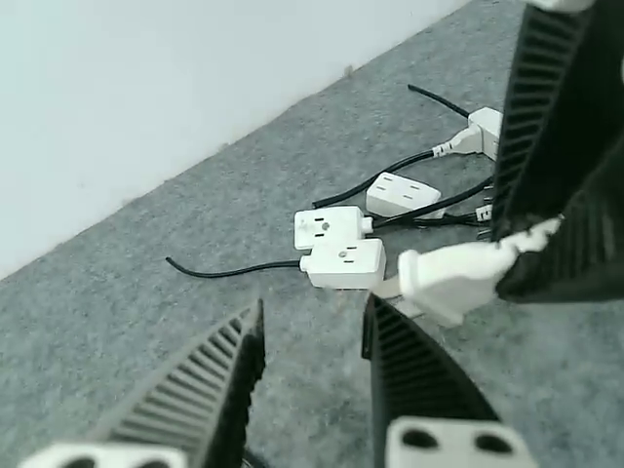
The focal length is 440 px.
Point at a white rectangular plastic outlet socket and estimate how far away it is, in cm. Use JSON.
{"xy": [393, 195], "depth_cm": 31.5}
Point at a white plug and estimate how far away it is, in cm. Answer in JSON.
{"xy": [336, 265], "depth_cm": 28.4}
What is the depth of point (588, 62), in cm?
8.4
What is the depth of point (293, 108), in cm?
50.7
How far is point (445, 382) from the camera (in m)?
0.090
